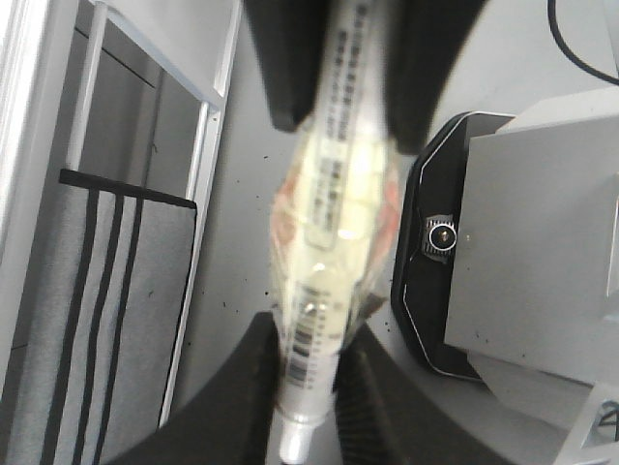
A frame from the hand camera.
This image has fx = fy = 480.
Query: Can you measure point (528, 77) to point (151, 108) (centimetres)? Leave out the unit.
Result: 81.6
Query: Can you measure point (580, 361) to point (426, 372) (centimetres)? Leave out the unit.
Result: 53.4
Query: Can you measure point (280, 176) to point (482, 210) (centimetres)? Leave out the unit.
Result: 46.4
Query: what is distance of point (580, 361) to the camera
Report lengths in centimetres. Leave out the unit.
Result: 51.3
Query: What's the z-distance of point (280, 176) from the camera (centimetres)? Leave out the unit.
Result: 107.1
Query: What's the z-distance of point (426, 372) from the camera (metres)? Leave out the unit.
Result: 1.015
